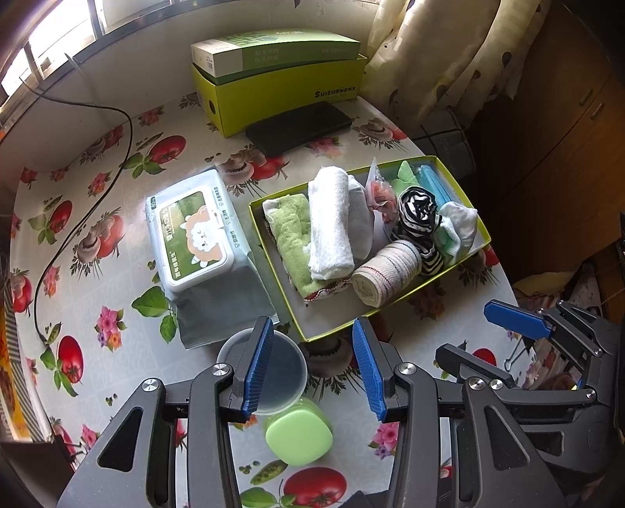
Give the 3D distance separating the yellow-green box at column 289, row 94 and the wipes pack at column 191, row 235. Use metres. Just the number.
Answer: 0.280
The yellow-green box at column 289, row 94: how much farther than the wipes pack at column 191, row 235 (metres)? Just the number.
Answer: 0.122
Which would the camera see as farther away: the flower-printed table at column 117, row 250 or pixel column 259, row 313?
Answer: flower-printed table at column 117, row 250
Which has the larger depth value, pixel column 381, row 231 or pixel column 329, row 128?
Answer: pixel column 329, row 128
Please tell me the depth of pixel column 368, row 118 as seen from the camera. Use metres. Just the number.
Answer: 0.372
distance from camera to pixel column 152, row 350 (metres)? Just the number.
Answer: 0.211
